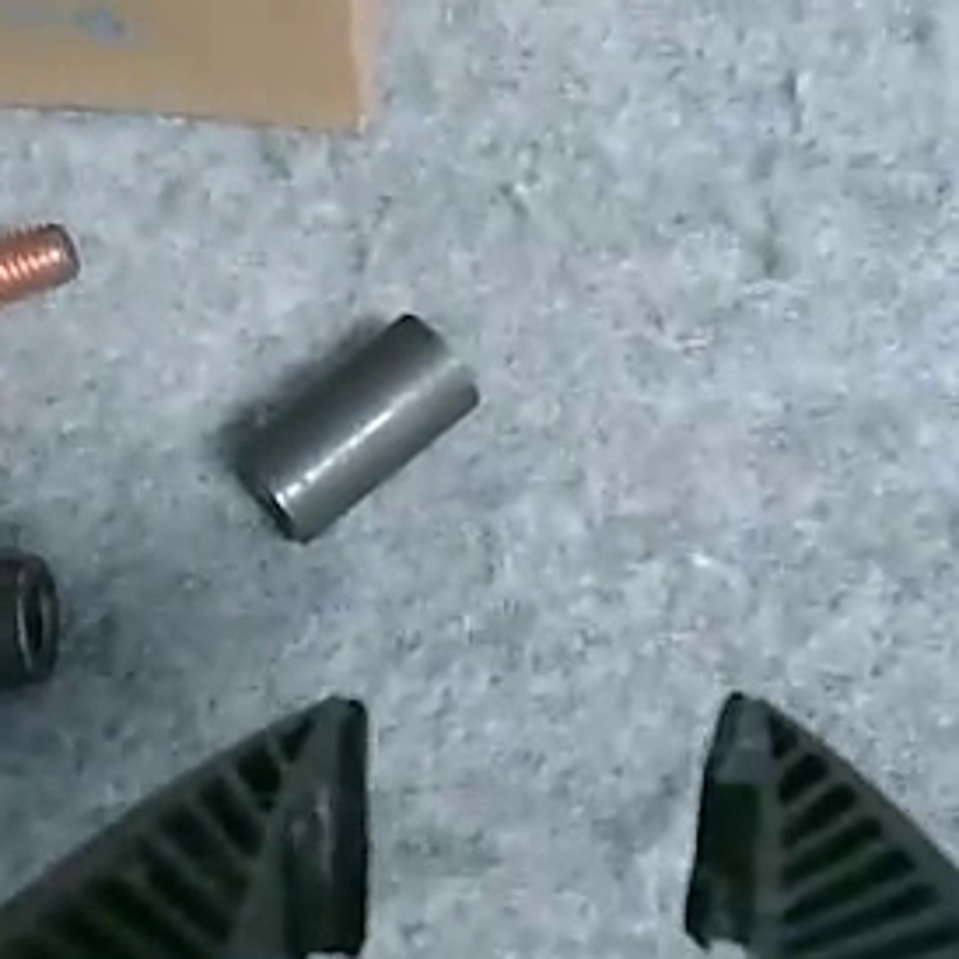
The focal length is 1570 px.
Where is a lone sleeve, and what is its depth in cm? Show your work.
Location: (355, 421)
Opposite edges: (260, 502), (449, 351)
Size in pixels = sqrt((449 - 260)^2 + (502 - 351)^2) = 242 px
True size: about 3.5 cm
Distance from the camera = focal length * true size / size in pixels = 1570 * 3.5 / 242 = 22.7 cm
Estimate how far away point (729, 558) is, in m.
0.231
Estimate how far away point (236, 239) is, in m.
0.250
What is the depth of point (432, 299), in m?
0.247
